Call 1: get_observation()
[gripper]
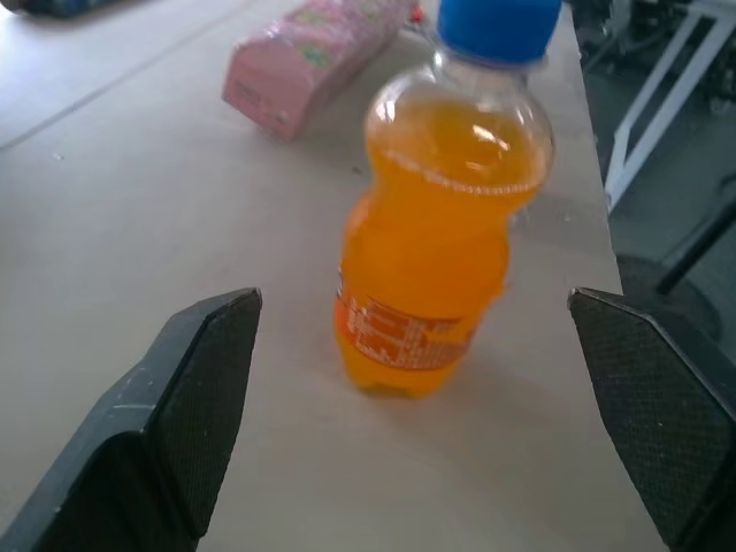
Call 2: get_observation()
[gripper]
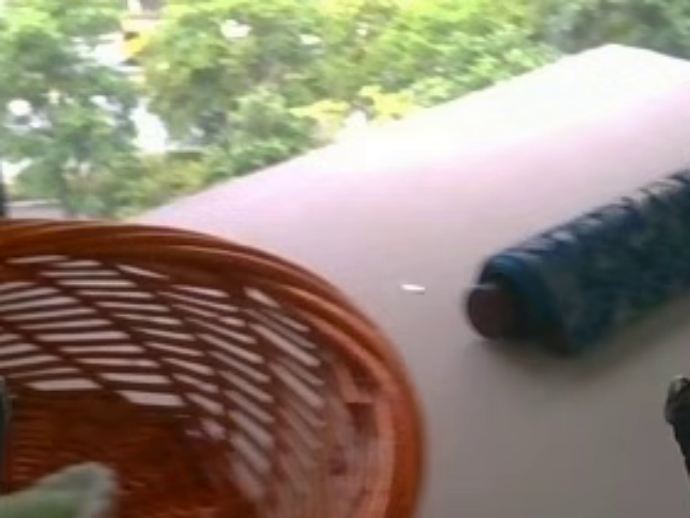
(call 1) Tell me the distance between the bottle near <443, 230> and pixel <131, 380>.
8.9 centimetres
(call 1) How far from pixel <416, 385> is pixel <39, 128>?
29.2 centimetres
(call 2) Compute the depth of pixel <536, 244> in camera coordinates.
49.6 centimetres
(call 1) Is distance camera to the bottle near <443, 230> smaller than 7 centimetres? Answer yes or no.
no
